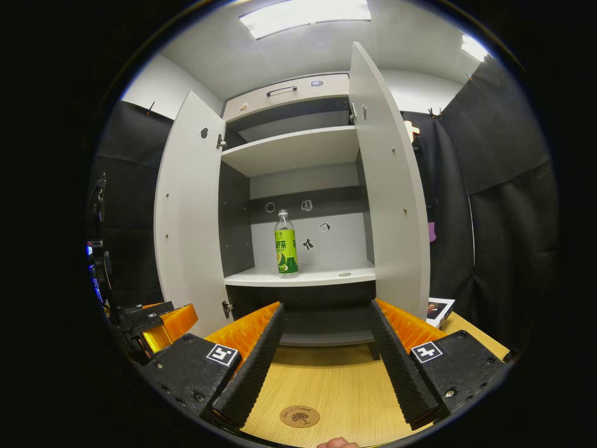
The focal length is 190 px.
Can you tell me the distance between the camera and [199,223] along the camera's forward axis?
0.51 m

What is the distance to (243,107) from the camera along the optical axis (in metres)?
0.58

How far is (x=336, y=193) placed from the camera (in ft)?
2.51

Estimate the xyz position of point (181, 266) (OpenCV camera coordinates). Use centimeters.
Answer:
(-31.7, 11.7, 40.9)

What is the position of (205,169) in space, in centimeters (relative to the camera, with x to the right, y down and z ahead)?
(-31.3, -20.9, 53.7)

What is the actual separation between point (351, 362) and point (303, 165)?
85.9 centimetres

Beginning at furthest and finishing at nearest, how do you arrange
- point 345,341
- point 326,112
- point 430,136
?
point 430,136
point 326,112
point 345,341

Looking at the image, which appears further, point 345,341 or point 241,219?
point 241,219

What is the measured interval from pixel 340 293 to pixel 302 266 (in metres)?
0.21

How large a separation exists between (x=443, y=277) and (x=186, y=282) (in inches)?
48.62

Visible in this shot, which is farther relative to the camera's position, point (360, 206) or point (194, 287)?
point (360, 206)

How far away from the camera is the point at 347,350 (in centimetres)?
47.3

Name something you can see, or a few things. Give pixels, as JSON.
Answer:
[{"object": "round brown coaster", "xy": [300, 416]}, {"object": "clear bottle", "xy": [286, 244]}]

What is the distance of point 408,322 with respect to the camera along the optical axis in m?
0.09

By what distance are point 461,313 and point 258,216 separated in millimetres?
1464

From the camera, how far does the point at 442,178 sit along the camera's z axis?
2.717 ft

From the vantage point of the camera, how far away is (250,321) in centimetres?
11.2

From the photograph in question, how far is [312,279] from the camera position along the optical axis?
0.51 meters
